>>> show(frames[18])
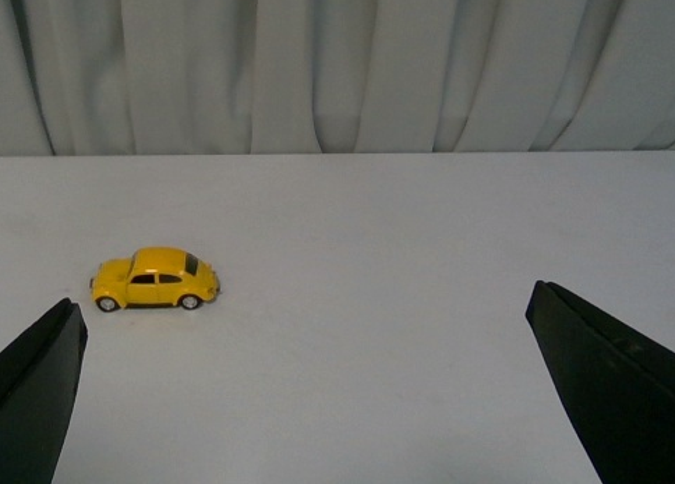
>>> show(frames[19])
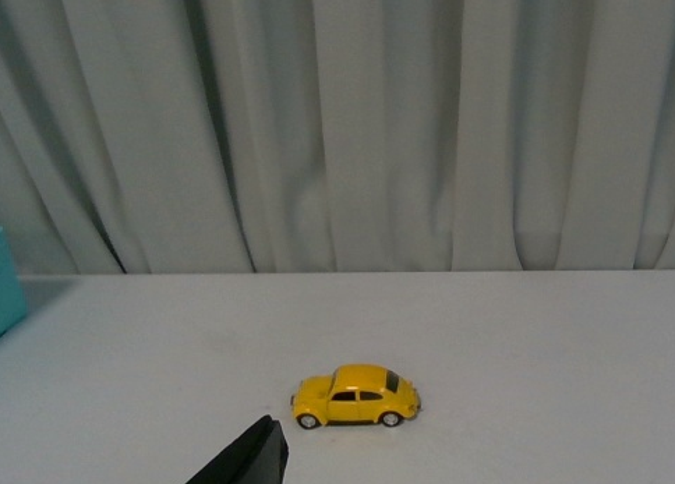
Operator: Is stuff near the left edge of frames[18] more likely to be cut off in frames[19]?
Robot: no
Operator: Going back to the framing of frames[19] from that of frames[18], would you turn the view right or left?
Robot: left
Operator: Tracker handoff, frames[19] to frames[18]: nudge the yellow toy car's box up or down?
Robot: up
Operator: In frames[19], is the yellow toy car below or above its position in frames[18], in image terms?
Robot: below
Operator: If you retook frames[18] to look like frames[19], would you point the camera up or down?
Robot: up
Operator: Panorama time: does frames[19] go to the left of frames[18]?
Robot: yes
